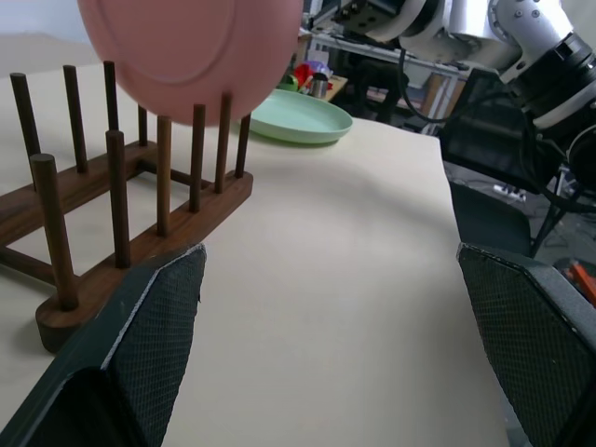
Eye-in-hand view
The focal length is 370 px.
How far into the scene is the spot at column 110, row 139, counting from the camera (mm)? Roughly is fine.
160
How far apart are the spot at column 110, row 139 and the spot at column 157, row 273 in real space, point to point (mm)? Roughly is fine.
111
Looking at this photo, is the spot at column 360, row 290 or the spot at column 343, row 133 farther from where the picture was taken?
spot at column 343, row 133
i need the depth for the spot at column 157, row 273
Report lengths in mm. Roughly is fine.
74
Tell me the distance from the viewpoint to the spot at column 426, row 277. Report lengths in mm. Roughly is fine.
280
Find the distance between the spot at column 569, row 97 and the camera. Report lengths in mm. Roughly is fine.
288
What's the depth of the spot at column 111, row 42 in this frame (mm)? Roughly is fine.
266
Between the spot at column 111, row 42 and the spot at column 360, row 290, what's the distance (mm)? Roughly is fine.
252
